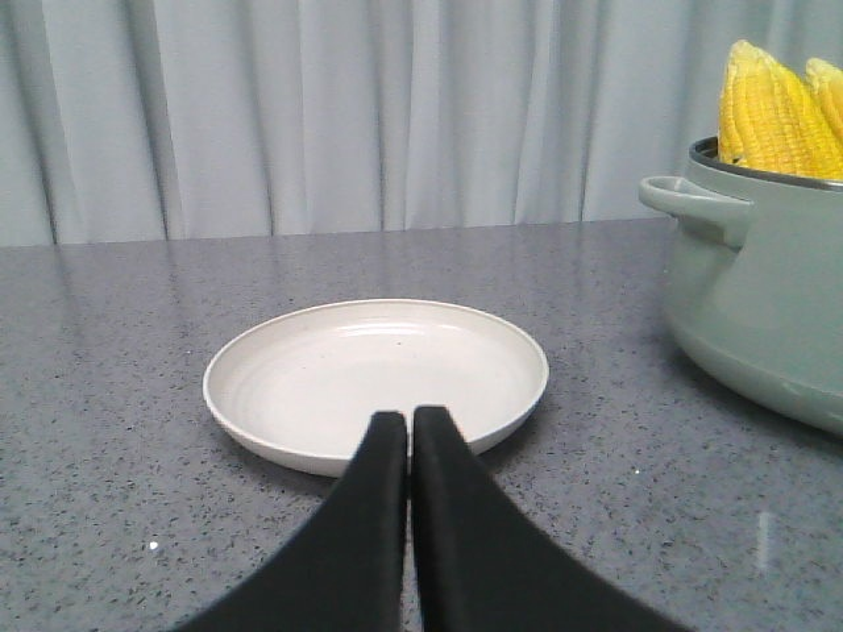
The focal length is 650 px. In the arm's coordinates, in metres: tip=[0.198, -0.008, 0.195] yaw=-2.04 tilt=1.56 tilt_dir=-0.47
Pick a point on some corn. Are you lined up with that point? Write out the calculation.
Corn: pixel (777, 113)
Going straight down, the gripper lands: below the picture
Offset right in the picture ≈ 0.227 m
Offset up in the picture ≈ 0.296 m
Picture right, in the arm's axes = (cos(yaw), sin(yaw)) = (cos(-2.04), sin(-2.04)) = (-0.452, -0.892)
Picture up, in the arm's axes = (-sin(yaw), cos(yaw)) = (0.892, -0.452)
Move = offset right × picture right + offset up × picture up = 0.227 × (-0.452, -0.892) + 0.296 × (0.892, -0.452) = (0.161, -0.336) m
New position = tip + move = (0.198, -0.008) + (0.161, -0.336) = (0.359, -0.344) m
Length of the move = √(0.161² + (-0.336)²) = 0.373 m
Lined up (within 0.02 m)? 0.373 ≥ 0.02, so no
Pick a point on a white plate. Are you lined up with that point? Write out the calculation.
White plate: pixel (374, 374)
Going straight down, the gripper lands: below the picture
Offset right in the picture ≈ -0.018 m
Offset up in the picture ≈ 0.267 m
Picture right, in the arm's axes = (cos(yaw), sin(yaw)) = (cos(-2.04), sin(-2.04)) = (-0.452, -0.892)
Picture up, in the arm's axes = (-sin(yaw), cos(yaw)) = (0.892, -0.452)
Move = offset right × picture right + offset up × picture up = -0.018 × (-0.452, -0.892) + 0.267 × (0.892, -0.452) = (0.246, -0.105) m
New position = tip + move = (0.198, -0.008) + (0.246, -0.105) = (0.444, -0.113) m
Length of the move = √(0.246² + (-0.105)²) = 0.267 m
Lined up (within 0.02 m)? 0.267 ≥ 0.02, so no
